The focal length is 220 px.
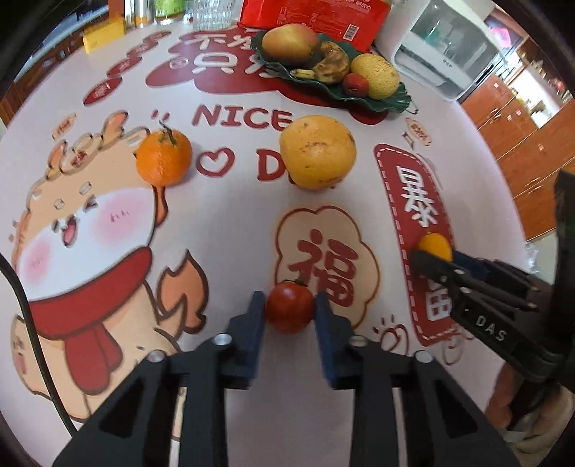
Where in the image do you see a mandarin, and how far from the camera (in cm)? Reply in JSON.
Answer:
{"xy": [164, 158], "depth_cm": 11.2}

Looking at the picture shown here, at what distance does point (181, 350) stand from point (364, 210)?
0.166 m

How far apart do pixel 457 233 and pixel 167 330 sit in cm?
29.4

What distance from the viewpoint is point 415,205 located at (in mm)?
192

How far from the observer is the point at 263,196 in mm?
152

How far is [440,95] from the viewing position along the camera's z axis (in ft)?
1.232

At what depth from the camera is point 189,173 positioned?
143mm

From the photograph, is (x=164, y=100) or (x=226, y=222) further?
(x=164, y=100)

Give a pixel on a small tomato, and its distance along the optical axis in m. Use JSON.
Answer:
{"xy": [289, 306], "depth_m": 0.109}

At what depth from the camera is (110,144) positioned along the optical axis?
0.133 m

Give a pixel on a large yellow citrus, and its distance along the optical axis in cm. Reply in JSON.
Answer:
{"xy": [318, 151], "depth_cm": 12.0}

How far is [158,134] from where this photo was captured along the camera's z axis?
10.8 cm

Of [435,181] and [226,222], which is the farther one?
[435,181]

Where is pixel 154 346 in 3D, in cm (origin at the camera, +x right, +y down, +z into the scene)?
(-7.8, 6.1, 10.4)

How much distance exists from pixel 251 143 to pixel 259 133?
1.5 centimetres

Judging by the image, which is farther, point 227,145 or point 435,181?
point 435,181

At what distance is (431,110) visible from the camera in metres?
0.311

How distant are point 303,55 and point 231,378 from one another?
292 mm

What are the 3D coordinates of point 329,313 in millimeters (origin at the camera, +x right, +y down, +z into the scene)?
(20, 32, 97)

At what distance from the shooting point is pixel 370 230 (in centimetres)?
16.7
